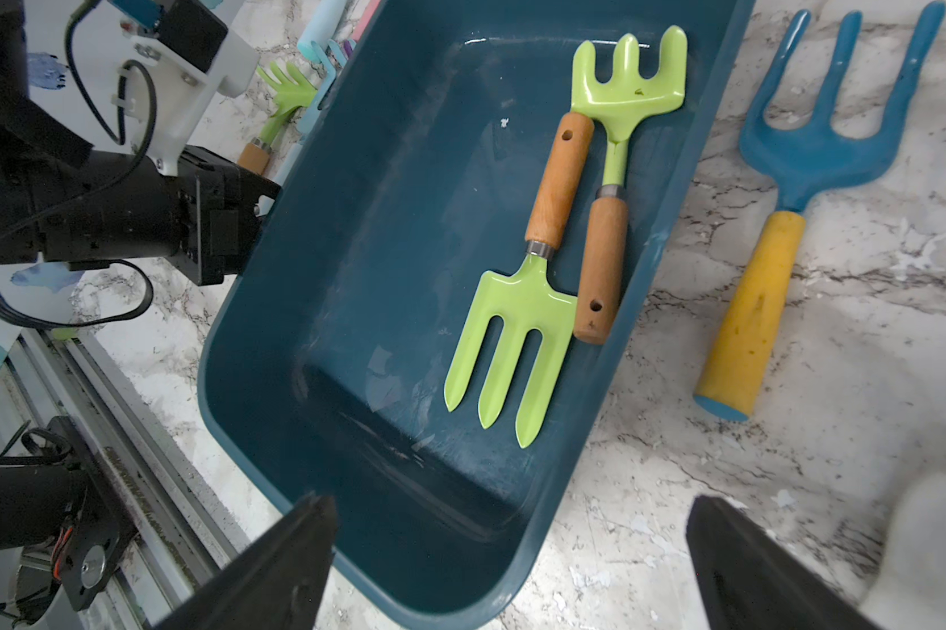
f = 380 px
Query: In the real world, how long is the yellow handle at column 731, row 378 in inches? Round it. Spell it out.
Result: four inches
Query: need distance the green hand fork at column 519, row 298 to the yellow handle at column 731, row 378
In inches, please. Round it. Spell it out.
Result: five inches
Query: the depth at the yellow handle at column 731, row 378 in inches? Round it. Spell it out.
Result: seven inches
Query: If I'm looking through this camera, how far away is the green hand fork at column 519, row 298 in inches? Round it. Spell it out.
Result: nine inches
